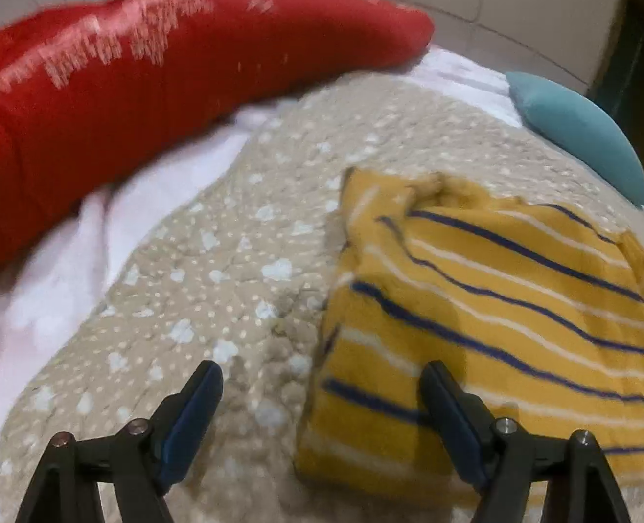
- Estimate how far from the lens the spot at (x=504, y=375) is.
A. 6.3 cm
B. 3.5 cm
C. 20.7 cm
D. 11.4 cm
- D
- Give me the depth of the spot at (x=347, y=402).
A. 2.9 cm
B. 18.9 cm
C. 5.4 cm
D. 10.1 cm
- D
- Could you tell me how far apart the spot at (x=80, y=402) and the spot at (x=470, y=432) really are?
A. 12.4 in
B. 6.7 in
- B
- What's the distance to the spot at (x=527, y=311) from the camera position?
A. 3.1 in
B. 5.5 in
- B
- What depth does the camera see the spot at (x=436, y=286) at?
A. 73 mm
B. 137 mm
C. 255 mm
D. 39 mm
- B
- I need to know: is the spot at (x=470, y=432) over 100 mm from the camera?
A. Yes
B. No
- B
